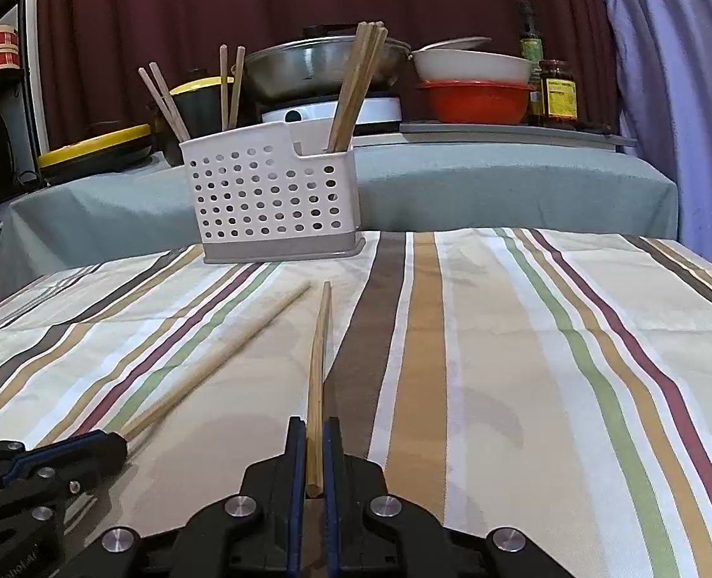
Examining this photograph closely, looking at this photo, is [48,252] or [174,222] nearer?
[174,222]

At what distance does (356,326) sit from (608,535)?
0.631 feet

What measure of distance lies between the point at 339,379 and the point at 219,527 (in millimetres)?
142

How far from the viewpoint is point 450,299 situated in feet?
0.933

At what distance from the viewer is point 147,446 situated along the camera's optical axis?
0.157 metres

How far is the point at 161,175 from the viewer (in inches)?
25.19

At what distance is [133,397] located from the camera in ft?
0.639

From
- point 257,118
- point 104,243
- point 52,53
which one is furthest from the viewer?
point 52,53

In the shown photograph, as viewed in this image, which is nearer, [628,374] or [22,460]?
[22,460]

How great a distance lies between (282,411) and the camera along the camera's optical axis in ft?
0.589

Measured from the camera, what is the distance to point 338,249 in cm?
40.2

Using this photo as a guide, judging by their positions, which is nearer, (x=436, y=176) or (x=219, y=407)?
(x=219, y=407)

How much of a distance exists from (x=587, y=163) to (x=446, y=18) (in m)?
0.651

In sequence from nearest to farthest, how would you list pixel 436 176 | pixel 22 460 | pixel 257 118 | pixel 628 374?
1. pixel 22 460
2. pixel 628 374
3. pixel 436 176
4. pixel 257 118

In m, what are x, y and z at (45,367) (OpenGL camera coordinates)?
(-0.243, -0.056, -0.233)

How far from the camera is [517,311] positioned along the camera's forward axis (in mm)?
257

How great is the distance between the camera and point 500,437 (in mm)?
151

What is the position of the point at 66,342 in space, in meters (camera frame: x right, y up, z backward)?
(-0.249, -0.040, -0.271)

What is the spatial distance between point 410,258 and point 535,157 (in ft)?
0.920

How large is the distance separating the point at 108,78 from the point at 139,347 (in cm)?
122.0

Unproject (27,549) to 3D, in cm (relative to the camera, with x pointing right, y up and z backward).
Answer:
(-8.5, -6.6, -5.7)

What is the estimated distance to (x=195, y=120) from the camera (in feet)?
2.161

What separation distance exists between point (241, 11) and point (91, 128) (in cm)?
62.0
